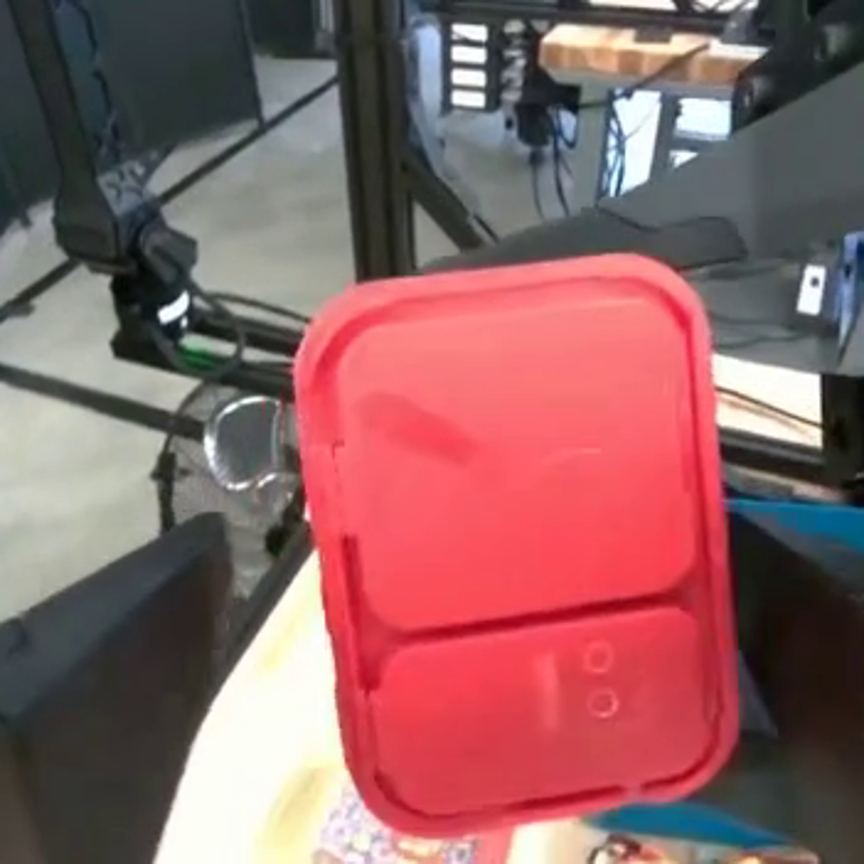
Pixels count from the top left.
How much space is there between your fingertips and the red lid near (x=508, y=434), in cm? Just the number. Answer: 3
